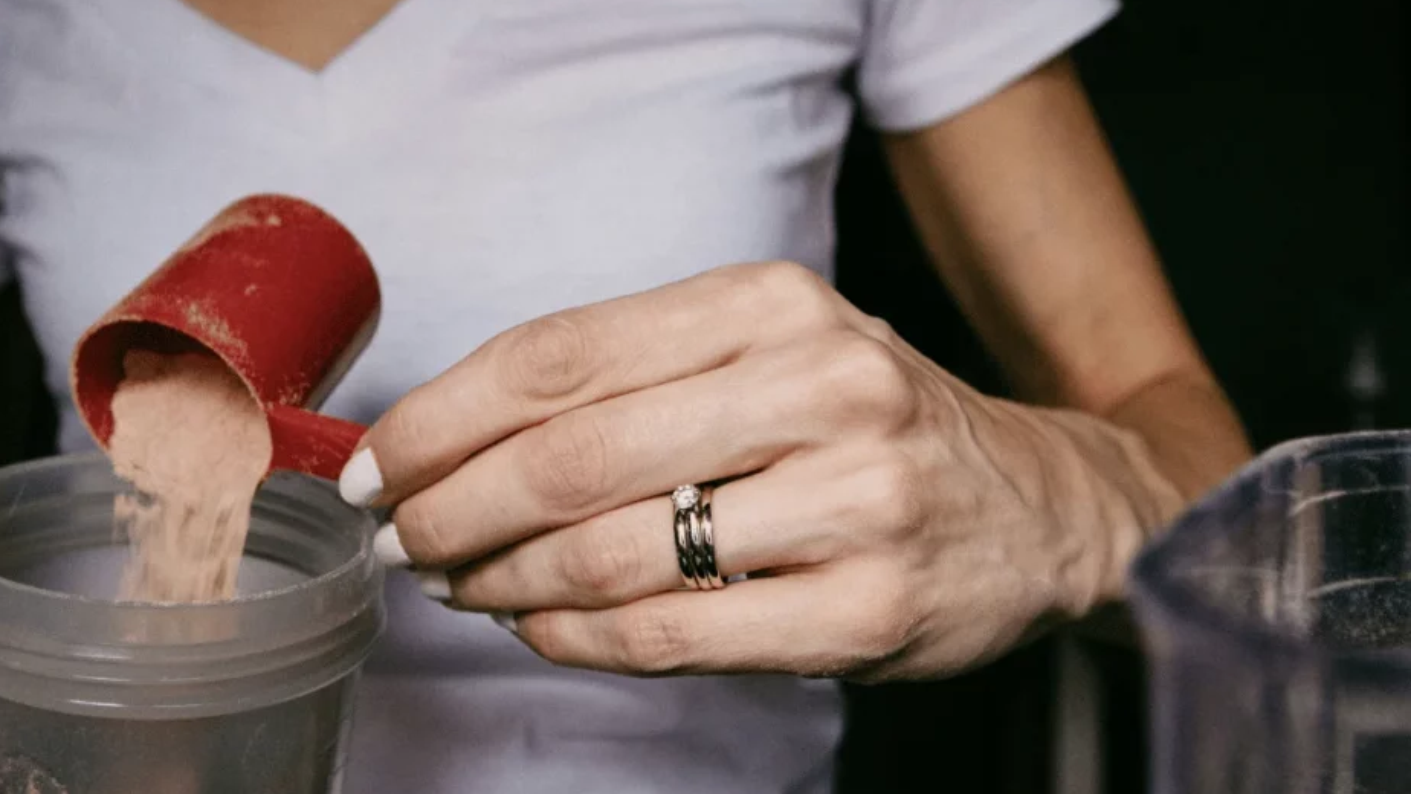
(1) Distance from the red scoop seen at x=249, y=324 to the silver ring seen at x=695, y=538 (centimetres)?
Solution: 8.9 centimetres
(2) Length of the silver ring seen at x=695, y=538 (longest side) (centimetres)?
Solution: I'd say 1.8 centimetres.
(3) Quick check: the red scoop seen at x=249, y=324 wider than 2.1 centimetres? (yes/no)
Solution: Yes
(4) What depth does the camera see the red scoop seen at x=249, y=324 at (centimetres)?
Solution: Approximately 40.5 centimetres.
